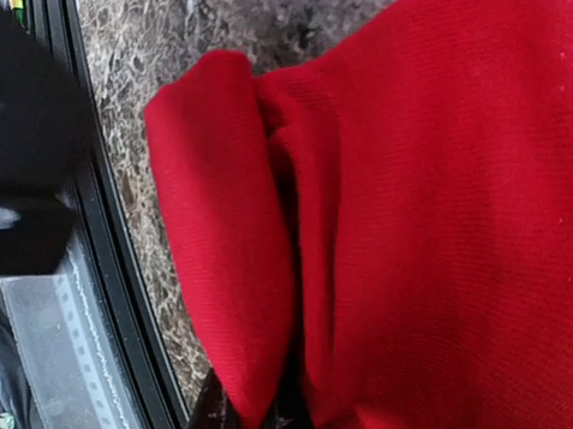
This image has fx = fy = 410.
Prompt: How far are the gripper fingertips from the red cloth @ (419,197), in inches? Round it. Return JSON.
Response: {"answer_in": 2}

